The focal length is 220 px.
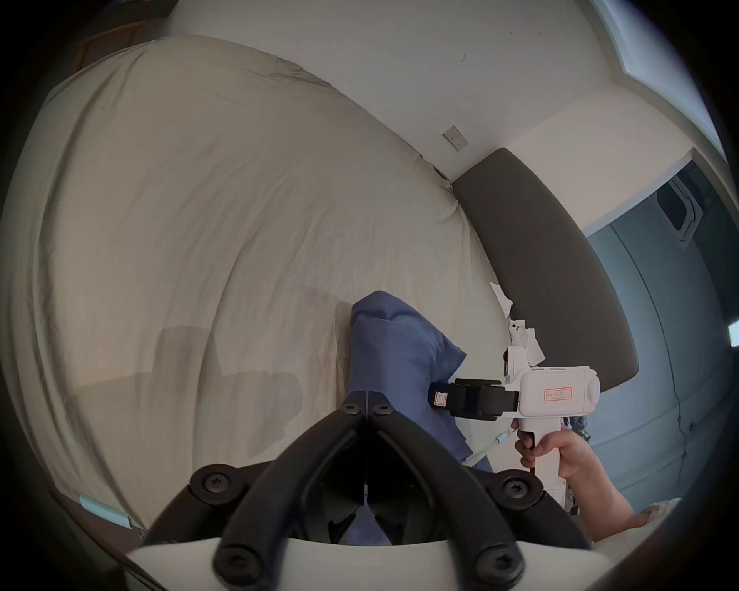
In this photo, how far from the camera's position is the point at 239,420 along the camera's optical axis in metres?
0.135

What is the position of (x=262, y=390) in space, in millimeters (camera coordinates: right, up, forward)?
(-89, -78, 158)

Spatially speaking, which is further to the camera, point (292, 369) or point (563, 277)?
point (563, 277)

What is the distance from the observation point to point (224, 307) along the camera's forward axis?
162mm

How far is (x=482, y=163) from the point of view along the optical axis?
3.820ft

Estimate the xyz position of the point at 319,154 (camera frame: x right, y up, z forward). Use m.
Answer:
(-0.101, 0.287, 0.374)

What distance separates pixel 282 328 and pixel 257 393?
0.211ft

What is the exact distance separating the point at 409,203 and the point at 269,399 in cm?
56.5

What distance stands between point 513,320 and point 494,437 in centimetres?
62.8

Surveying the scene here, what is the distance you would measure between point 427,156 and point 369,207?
1.163 m

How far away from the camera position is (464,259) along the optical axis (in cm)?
68.7

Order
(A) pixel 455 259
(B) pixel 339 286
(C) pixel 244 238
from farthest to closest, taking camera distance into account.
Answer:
1. (A) pixel 455 259
2. (B) pixel 339 286
3. (C) pixel 244 238

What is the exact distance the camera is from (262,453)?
13.4 cm

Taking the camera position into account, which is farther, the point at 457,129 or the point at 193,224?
the point at 457,129

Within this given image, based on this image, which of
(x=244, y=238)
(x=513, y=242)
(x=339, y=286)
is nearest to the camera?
(x=244, y=238)

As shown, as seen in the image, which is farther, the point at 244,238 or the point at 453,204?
the point at 453,204

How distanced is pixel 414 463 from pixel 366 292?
24.5 cm

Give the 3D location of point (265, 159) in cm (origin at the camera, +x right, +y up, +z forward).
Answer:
(-15.8, 20.8, 26.6)

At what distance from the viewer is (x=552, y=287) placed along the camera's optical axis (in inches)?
28.35

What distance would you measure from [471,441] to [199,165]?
23.50 inches

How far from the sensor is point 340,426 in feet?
0.246

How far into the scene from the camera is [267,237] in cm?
22.1

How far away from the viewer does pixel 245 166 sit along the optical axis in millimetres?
236
